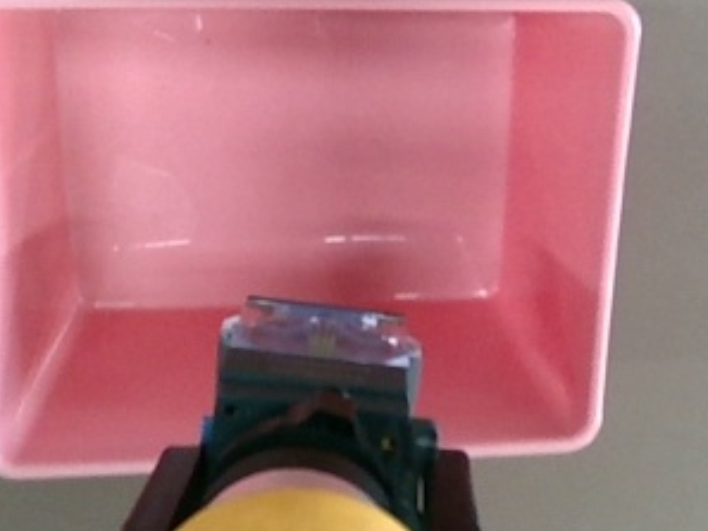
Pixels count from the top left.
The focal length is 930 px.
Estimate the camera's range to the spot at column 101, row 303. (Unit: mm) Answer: 277
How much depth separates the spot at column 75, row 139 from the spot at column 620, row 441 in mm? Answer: 58
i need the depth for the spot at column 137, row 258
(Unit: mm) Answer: 272
